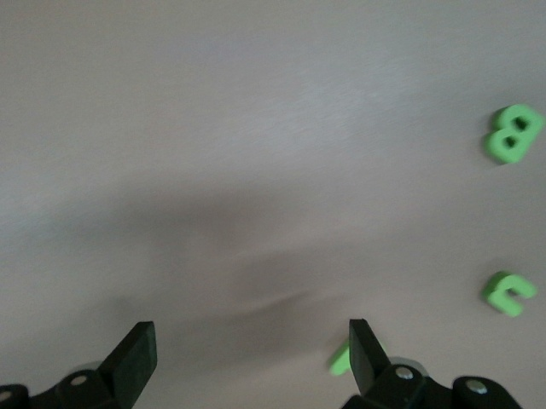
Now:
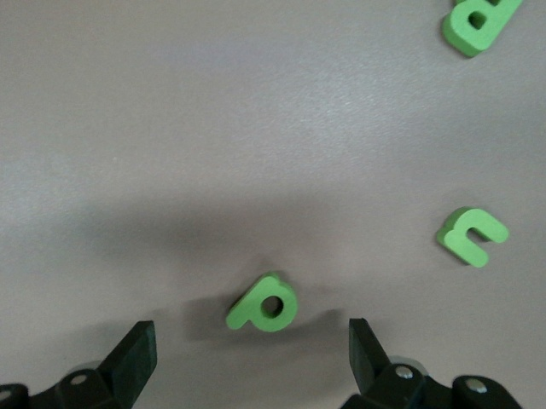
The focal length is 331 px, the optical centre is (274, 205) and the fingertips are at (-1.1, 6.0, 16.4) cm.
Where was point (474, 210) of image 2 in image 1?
[512, 276]
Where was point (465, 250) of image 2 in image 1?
[505, 305]
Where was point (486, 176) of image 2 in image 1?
[518, 249]
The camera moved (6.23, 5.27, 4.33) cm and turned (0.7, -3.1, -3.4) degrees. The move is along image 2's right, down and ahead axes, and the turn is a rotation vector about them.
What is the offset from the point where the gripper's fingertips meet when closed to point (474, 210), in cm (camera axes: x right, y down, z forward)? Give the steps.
Match in image 1: (512, 276)
Lens distortion: small
Without the rotation = (512, 276) rotated by (-0.7, 3.1, 3.4) degrees = (536, 298)
Disparity in y = 298 - 210 = 88 px
Pixels from centre = 298 - 205 = 93 px
Depth = (focal length * move down - pixels from centre * move ahead) / disparity = (331 * 5.27 - 93 * 4.33) / 88 = (1744.37 - 402.69) / 88 = 1341.68 / 88 = 15.2 cm
Right of the camera = (x - centre x) * depth / focal length = (474 - 274) * 15.2 / 331 = 9.2 cm
Down from the camera = (y - centre y) * depth / focal length = (210 - 205) * 15.2 / 331 = 0.2 cm
From the fingertips = (right, down, depth) - fingertips = (9.2, 0.2, 15.2) - (-1.1, 6.0, 16.4) = (10.3, -5.8, -1.2) cm
If I closed now, would that point be between the fingertips? no
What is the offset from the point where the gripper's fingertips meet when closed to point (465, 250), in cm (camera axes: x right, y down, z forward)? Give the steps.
Match in image 1: (505, 305)
Lens distortion: small
Without the rotation = (505, 305) rotated by (-0.7, 3.1, 3.4) degrees = (527, 328)
Disparity in y = 328 - 250 = 78 px
Pixels from centre = 328 - 205 = 123 px
Depth = (focal length * move down - pixels from centre * move ahead) / disparity = (331 * 5.27 - 123 * 4.33) / 78 = (1744.37 - 532.59) / 78 = 1211.78 / 78 = 15.5 cm
Right of the camera = (x - centre x) * depth / focal length = (465 - 274) * 15.5 / 331 = 8.9 cm
Down from the camera = (y - centre y) * depth / focal length = (250 - 205) * 15.5 / 331 = 2.1 cm
From the fingertips = (right, down, depth) - fingertips = (8.9, 2.1, 15.5) - (-1.1, 6.0, 16.4) = (10.0, -3.9, -0.9) cm
If I closed now, would that point be between the fingertips? no
